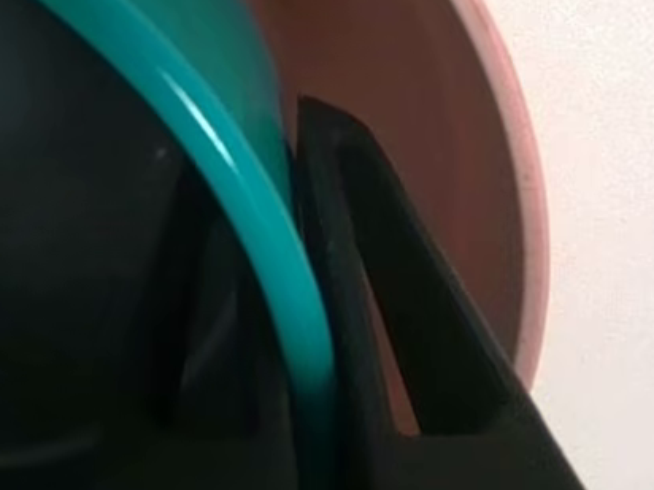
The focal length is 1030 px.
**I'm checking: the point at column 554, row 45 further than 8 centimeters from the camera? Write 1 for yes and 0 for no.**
1

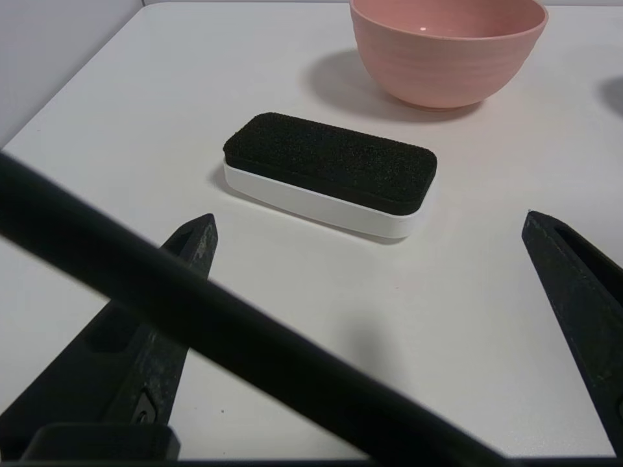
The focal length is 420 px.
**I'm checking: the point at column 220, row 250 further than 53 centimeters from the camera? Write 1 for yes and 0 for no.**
0

